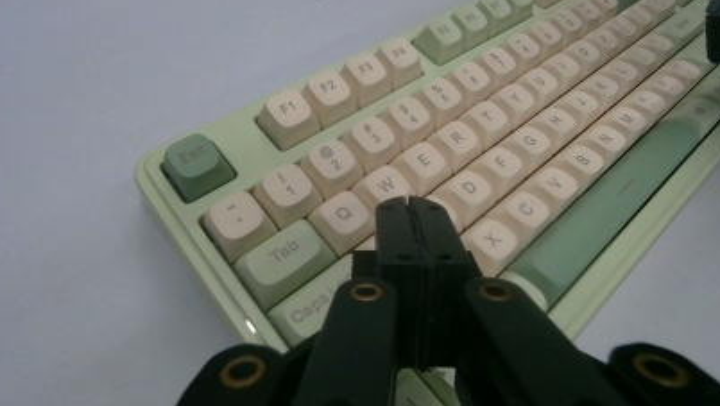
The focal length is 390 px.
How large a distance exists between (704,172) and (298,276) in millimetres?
177

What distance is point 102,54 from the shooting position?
21.2 centimetres

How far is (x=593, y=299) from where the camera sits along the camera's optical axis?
0.127 metres

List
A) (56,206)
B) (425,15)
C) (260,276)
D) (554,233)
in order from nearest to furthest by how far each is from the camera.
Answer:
(260,276), (554,233), (56,206), (425,15)

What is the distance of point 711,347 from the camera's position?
14.3cm

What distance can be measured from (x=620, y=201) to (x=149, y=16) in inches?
10.41

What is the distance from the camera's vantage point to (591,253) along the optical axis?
5.22 inches

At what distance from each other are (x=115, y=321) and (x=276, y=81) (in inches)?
5.34

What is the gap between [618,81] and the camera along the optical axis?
0.182 meters

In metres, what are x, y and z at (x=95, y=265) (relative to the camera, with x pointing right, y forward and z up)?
(-0.100, 0.147, -0.024)

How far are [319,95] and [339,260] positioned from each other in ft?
0.214

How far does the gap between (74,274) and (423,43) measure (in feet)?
0.568

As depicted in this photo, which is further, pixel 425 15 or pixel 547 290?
pixel 425 15

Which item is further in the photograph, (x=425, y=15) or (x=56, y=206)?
(x=425, y=15)

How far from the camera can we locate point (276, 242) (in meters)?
0.121

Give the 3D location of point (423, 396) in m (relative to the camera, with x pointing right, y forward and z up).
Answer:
(0.017, 0.102, -0.052)

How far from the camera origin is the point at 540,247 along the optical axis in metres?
0.131

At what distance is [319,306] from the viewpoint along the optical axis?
113 mm

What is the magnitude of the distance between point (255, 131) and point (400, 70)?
0.066 m

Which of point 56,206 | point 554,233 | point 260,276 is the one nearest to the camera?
point 260,276

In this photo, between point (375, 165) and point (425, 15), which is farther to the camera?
point (425, 15)

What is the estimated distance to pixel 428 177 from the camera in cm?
14.2

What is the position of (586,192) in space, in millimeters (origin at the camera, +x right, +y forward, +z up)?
(89, 150, 4)
